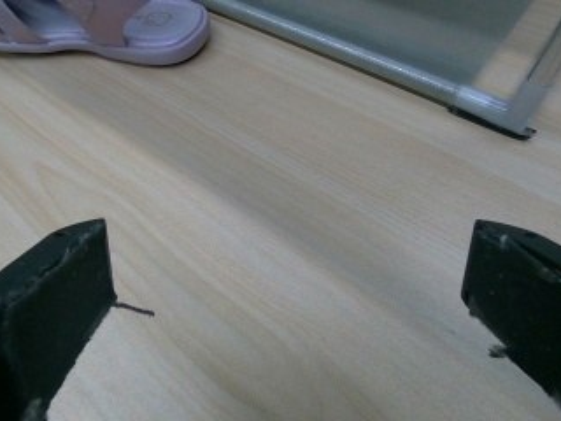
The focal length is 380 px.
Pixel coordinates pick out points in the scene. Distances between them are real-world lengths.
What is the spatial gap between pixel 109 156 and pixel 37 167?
38mm

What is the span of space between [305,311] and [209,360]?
40mm

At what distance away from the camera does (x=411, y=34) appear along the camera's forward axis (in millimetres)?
227

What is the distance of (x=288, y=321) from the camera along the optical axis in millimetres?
143

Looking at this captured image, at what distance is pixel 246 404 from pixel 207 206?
0.083 meters

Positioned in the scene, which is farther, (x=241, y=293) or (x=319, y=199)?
(x=319, y=199)

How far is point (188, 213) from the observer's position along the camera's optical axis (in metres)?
0.169

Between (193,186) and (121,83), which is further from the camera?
(121,83)

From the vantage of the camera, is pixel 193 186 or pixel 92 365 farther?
pixel 193 186

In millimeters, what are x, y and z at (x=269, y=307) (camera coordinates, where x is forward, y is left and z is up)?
(146, 5, -37)

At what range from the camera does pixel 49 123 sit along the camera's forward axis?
202 millimetres

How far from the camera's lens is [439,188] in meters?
0.173

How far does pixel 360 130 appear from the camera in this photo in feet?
0.632

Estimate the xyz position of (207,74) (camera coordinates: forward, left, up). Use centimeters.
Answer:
(21.9, 4.3, 7.9)

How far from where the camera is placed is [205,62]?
8.85 inches

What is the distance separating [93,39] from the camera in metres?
0.215

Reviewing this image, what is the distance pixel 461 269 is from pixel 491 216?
0.097 feet
